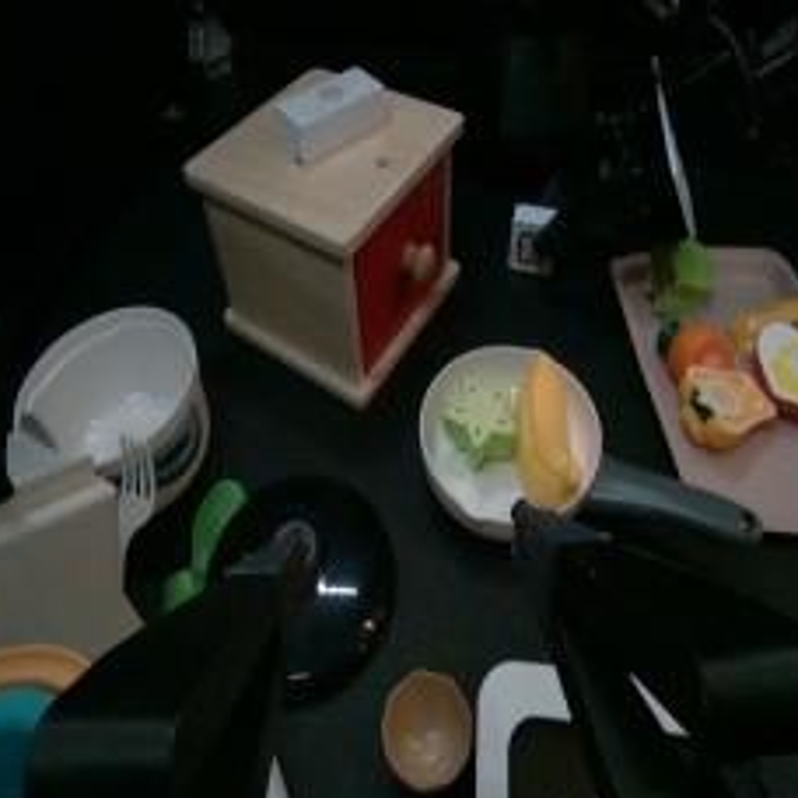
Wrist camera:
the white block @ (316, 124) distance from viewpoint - 0.37 m
